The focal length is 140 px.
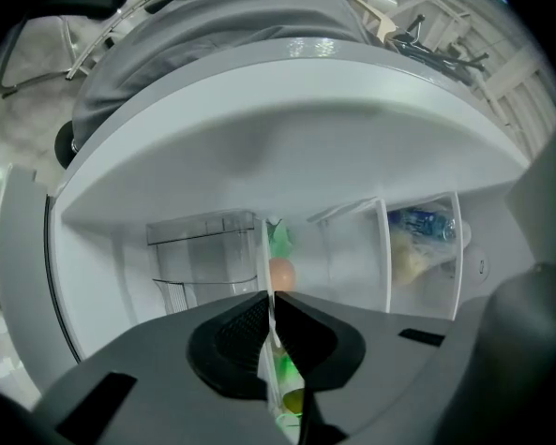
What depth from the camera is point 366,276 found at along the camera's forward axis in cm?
43.6

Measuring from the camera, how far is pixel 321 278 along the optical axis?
0.449 m

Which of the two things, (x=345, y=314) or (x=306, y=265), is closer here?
(x=345, y=314)

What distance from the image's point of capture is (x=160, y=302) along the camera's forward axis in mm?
145

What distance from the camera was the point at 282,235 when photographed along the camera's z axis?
0.336 metres

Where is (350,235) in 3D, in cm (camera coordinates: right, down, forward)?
(24.1, 4.4, 44.6)

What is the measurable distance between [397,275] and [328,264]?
23.8cm

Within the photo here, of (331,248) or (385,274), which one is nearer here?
(385,274)

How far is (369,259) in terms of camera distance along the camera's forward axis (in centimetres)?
43.8

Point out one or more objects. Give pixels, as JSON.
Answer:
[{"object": "egg", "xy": [282, 273]}]

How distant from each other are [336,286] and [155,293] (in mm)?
487

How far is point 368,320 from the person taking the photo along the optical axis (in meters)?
0.053

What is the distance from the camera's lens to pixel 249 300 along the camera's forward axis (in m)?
0.086

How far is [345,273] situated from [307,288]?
0.459 ft

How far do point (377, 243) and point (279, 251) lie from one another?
0.357 metres

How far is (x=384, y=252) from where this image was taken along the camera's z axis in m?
0.162

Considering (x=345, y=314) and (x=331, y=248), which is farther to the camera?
(x=331, y=248)

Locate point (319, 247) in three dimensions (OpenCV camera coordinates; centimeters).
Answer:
(13.5, 8.3, 45.3)
